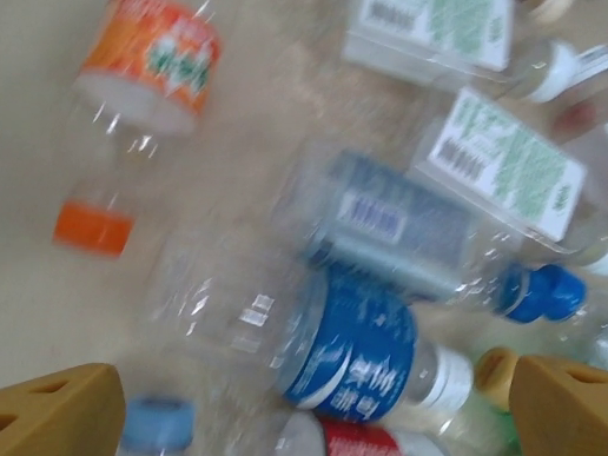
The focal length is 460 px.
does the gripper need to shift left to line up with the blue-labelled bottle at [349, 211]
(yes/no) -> No
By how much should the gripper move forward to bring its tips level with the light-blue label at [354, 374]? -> 7.7 centimetres ahead.
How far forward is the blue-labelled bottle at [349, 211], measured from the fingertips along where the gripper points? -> Estimated 12.6 centimetres.
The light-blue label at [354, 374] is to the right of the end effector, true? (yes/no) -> Yes
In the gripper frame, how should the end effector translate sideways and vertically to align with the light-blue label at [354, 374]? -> To center the light-blue label at [354, 374] on the tool axis, the gripper moves 1.8 centimetres right and 7.7 centimetres down.
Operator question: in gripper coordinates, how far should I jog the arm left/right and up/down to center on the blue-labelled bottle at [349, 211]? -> It's 1.7 centimetres right and 2.3 centimetres down in the gripper's frame.
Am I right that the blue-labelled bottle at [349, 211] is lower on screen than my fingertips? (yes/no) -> No.
